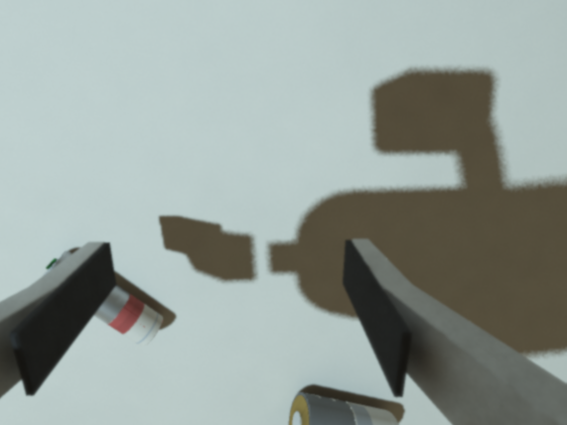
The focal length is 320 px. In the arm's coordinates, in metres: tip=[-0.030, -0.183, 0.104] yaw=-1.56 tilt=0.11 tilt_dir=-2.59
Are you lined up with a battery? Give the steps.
Battery: pixel (124, 313)
Spot straight below the gripper: (229, 215)
Error right in the picture ≈ -0.044 m
Error up in the picture ≈ -0.037 m
Picture right, in the arm's axes = (cos(yaw), sin(yaw)) = (cos(-1.56), sin(-1.56)) = (0.011, -1.000)
Picture up, in the arm's axes = (-sin(yaw), cos(yaw)) = (1.000, 0.011)
Move = error right · picture right + error up · picture up = -0.044 · (0.011, -1.000) + (-0.037) · (1.000, 0.011) = (-0.037, 0.044) m
New position = tip + move = (-0.030, -0.183) + (-0.037, 0.044) = (-0.067, -0.139) m
Distance to move = √((-0.037)² + 0.044²) = 0.057 m
Lined up (within 0.02 m)? 0.057 ≥ 0.02, so no
